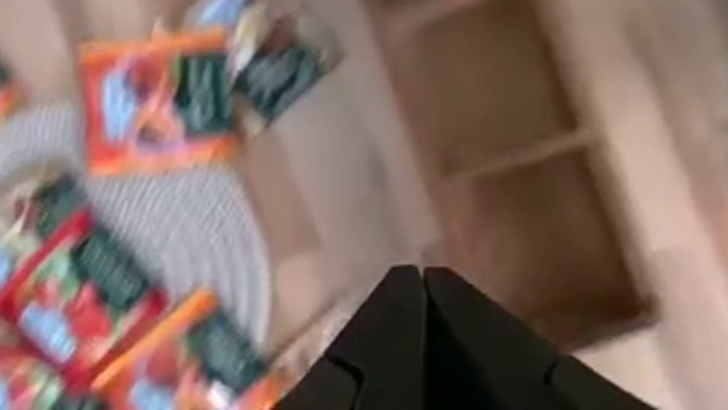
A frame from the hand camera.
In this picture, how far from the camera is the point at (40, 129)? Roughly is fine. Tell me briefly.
Around 0.36 metres.
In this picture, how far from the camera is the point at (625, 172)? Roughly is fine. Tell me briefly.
Around 0.34 metres.
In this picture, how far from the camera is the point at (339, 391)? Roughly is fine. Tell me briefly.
Around 0.07 metres.
